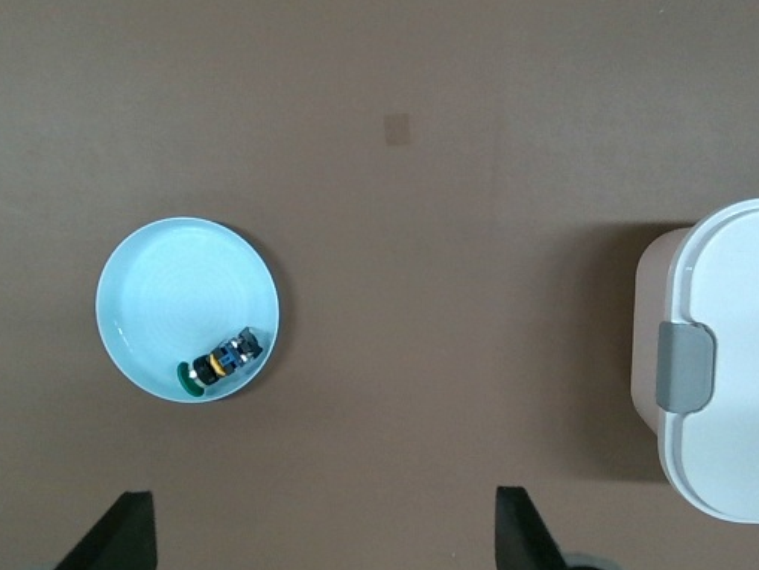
Estimate the camera's range to the light blue plate. Use centimetres. Reply in plain English.
Somewhere near 57.8 centimeters.
How wide must the gripper open to fit around the light blue plate? Use centimetres. Reply in plain English.
Something like 18.3 centimeters.
